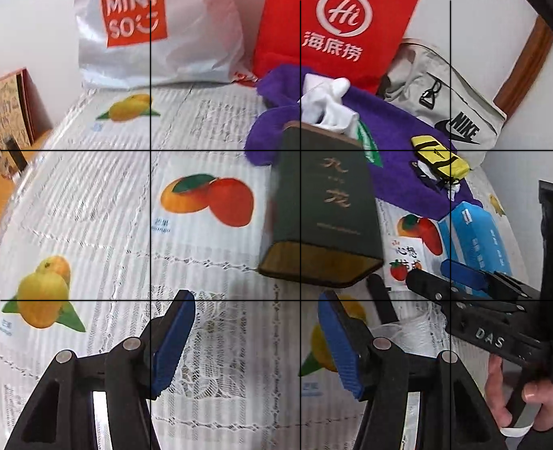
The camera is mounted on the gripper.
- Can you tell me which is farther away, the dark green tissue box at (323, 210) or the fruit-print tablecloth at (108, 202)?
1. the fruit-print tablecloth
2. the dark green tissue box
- 1.
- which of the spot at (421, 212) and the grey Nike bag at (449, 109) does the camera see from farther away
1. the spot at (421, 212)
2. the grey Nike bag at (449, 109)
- 2.
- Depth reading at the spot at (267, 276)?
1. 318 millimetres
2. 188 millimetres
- 2.
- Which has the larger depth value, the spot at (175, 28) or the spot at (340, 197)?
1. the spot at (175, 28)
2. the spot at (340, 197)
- 1.
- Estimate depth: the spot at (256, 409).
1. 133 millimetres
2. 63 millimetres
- 1.
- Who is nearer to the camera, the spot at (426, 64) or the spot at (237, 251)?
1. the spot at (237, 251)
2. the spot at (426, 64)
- 1.
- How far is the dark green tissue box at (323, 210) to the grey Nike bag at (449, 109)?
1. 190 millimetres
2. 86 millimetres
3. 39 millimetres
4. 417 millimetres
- 4.
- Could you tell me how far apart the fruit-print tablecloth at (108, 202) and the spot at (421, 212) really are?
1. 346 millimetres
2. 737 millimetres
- 1.
